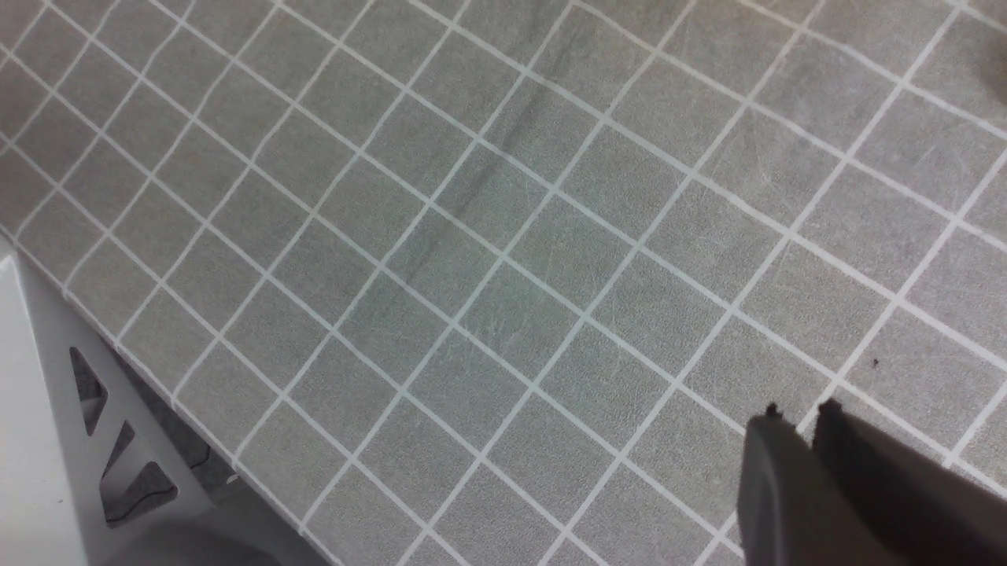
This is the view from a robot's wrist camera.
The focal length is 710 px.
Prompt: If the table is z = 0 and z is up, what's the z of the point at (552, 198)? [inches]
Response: 0.0 inches

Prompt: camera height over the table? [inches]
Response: 12.3 inches

